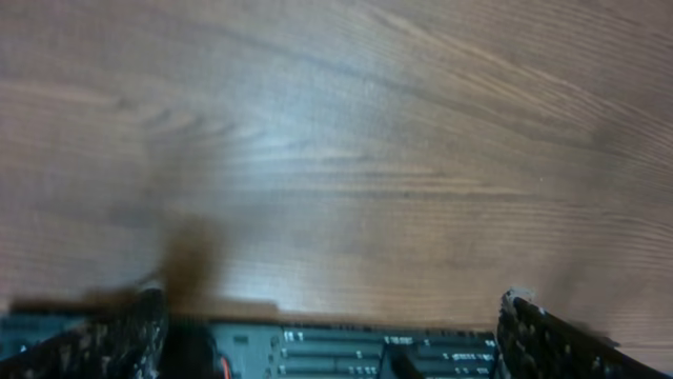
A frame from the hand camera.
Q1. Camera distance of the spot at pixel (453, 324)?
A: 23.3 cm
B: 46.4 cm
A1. B

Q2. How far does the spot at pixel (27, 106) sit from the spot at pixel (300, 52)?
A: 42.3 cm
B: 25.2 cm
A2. B

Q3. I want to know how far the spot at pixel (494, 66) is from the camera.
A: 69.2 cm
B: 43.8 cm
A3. B

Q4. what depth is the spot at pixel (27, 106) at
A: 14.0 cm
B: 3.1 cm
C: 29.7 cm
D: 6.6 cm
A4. C

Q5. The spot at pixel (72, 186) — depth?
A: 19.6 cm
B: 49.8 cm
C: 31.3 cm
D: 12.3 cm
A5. C

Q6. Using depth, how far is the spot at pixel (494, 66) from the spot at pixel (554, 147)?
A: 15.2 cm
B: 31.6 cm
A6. A

